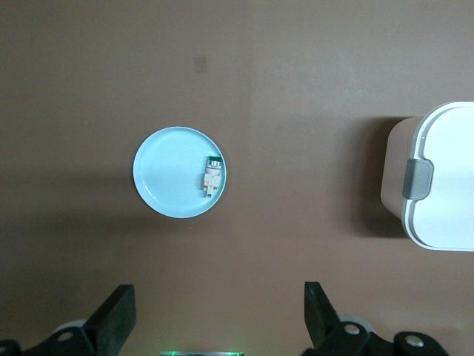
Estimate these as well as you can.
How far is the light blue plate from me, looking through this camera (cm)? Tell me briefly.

The depth is 58.2 centimetres.

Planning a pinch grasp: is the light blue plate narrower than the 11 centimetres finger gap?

No.

